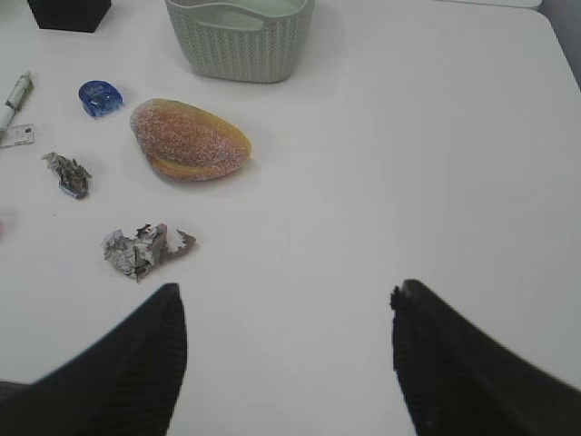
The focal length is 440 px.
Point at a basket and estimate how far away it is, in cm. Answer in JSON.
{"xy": [241, 37], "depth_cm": 44.9}
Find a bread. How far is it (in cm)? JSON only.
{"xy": [191, 138], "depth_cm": 38.2}
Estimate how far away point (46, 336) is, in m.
0.335
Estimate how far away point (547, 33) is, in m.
0.589
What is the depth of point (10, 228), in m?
0.389
